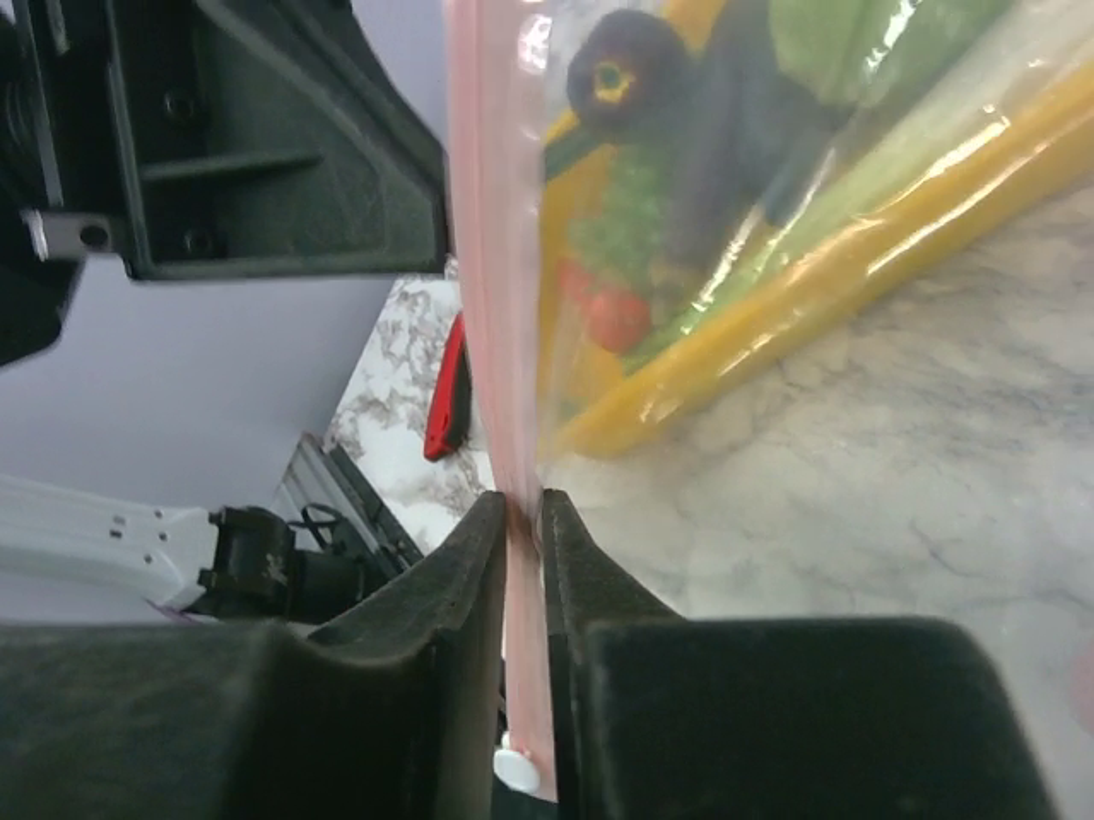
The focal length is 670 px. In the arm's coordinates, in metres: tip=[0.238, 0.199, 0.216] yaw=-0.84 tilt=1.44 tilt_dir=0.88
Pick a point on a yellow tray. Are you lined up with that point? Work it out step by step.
Yellow tray: at (1043, 152)
Spot straight below the gripper: (529, 504)
Error right in the picture: about 0.110 m
Error up in the picture: about 0.155 m
Picture right, in the arm's axes = (cos(yaw), sin(yaw)) = (cos(-0.84), sin(-0.84)) = (0.667, -0.745)
Picture up, in the arm's axes = (-sin(yaw), cos(yaw)) = (0.745, 0.667)
Move = error right * picture right + error up * picture up = 0.110 * (0.667, -0.745) + 0.155 * (0.745, 0.667) = (0.189, 0.021) m
Goal = tip + move = (0.238, 0.199) + (0.189, 0.021) = (0.427, 0.220) m
Distance to move = sqrt(0.189^2 + 0.021^2) = 0.190 m
Lined up (within 0.02 m)? 0.190 >= 0.02, so no
